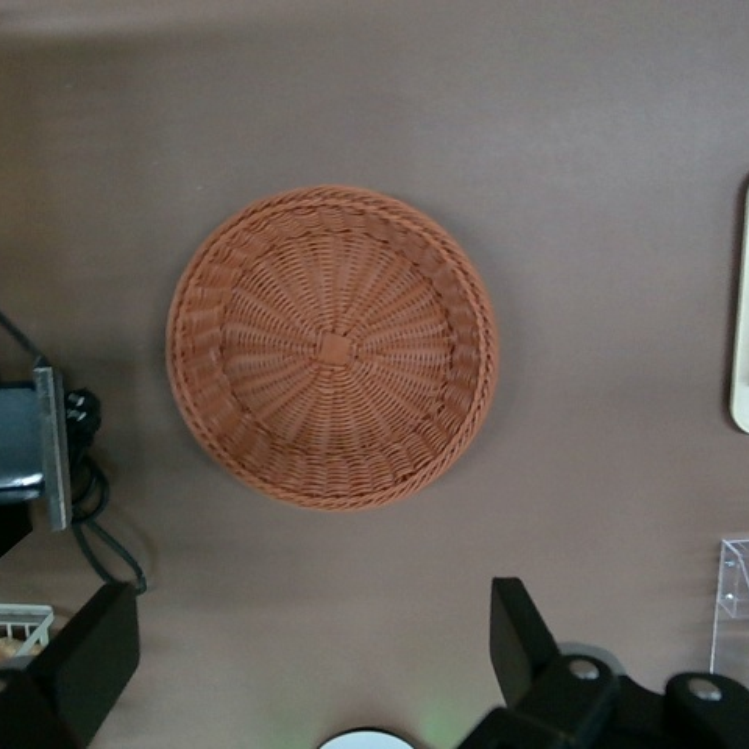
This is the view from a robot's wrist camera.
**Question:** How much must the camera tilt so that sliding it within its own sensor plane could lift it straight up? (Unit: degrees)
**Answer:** 77°

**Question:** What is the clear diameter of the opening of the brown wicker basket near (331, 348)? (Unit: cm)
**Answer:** 28 cm

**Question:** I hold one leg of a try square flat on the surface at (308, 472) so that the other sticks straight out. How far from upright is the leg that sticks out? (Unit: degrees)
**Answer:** 51°

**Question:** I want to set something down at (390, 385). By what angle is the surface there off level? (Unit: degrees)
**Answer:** 2°

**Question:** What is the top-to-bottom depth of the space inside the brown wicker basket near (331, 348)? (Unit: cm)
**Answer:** 4 cm

